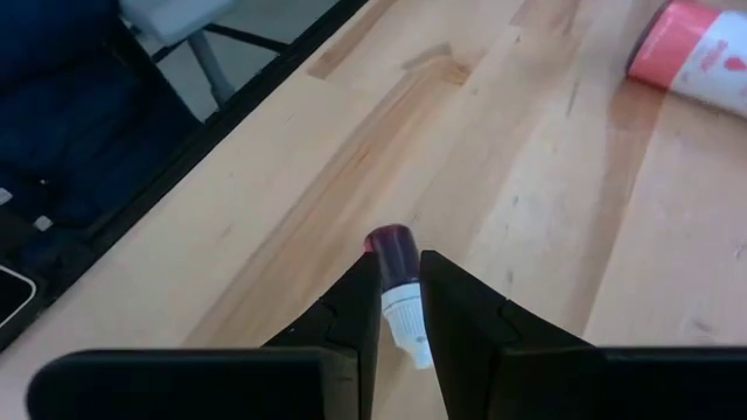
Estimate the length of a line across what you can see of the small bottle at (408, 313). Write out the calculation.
True size: about 4.9 cm
Edges: (385, 227), (423, 367)
Size in the image = sqrt((423 - 385)^2 + (367 - 227)^2) = 145 px
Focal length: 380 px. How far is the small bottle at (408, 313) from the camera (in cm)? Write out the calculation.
Depth = focal length * true size / size in the image = 380 * 4.9 / 145 = 12.8 cm
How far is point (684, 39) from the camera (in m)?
0.16
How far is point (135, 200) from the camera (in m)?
0.18
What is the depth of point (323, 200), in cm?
17.2
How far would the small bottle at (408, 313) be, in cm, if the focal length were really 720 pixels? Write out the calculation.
Depth = focal length * true size / size in the image = 720 * 4.9 / 145 = 24.3 cm
